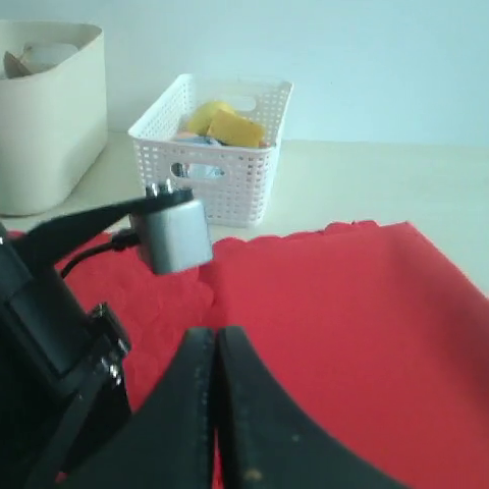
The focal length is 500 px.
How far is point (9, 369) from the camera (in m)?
0.168
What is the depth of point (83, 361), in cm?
18.3
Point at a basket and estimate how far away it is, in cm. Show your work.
Pixel: (231, 178)
Opposite edges: (130, 129), (278, 158)
Size in pixels = sqrt((278 - 130)^2 + (158 - 129)^2) = 151 px
Physical size: about 15.0 cm
Distance from the camera = focal length * physical size / size in pixels = 500 * 15.0 / 151 = 49.7 cm
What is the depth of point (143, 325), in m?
0.391
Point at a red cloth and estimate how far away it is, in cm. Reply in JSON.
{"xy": [369, 326], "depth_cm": 38.7}
